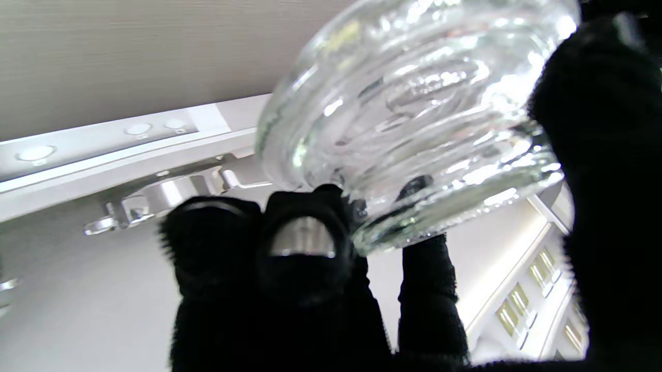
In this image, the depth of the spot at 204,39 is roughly 31.1 cm.
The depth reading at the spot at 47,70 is 25.4 cm.
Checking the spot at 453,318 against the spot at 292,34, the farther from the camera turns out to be the spot at 292,34.
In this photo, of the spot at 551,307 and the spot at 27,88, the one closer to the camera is the spot at 27,88.
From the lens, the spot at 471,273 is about 46.2 cm away.
